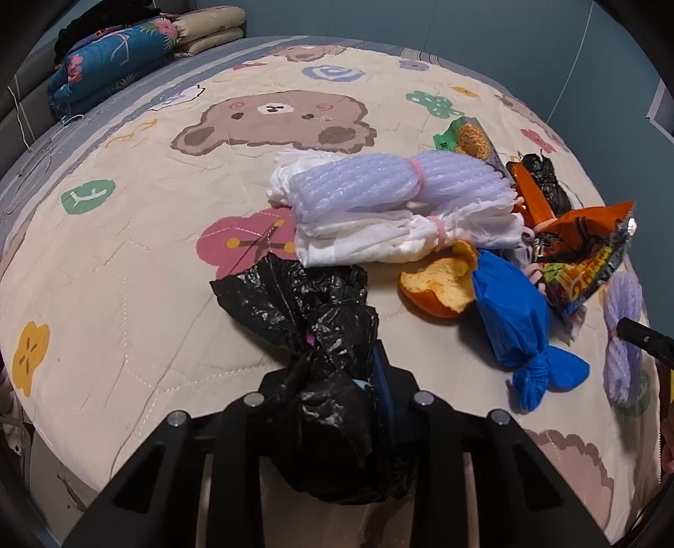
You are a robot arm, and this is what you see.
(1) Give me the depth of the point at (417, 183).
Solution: 5.4 in.
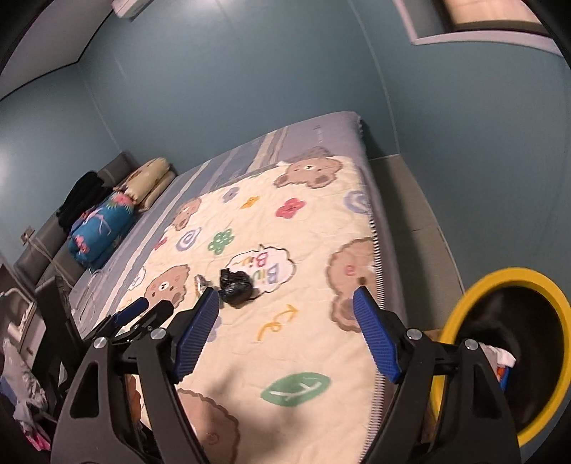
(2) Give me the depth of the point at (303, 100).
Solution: 56.3 in.
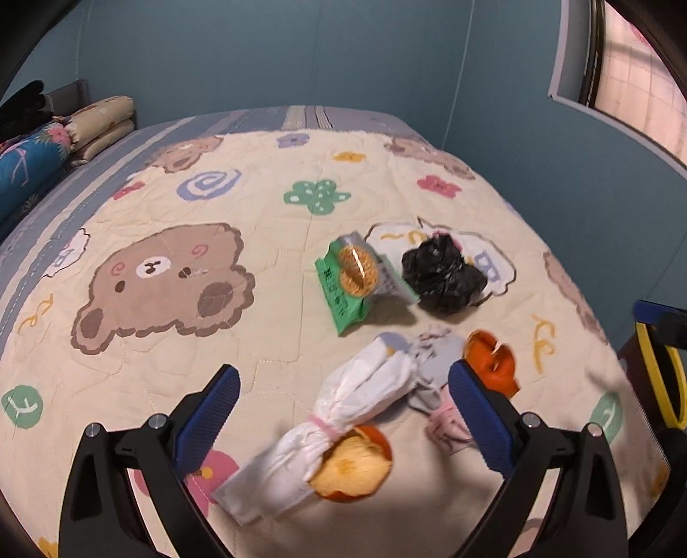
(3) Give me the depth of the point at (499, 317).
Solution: 9.7 in.
